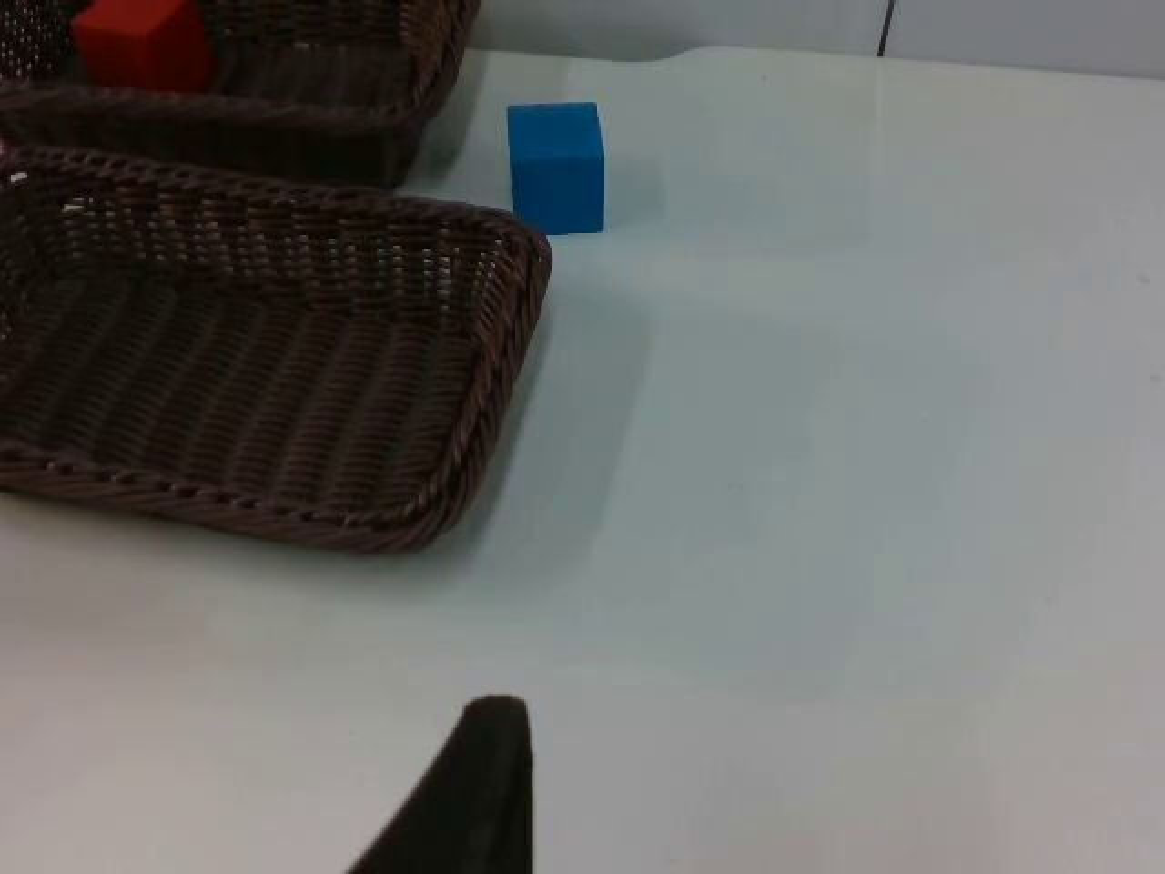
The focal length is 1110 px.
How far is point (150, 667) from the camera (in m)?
0.434
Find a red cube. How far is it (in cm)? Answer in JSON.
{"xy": [135, 44], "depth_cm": 60.8}
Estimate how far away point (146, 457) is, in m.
0.484
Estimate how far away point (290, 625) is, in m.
0.446
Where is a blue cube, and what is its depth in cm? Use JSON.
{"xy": [556, 137], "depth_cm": 57.7}
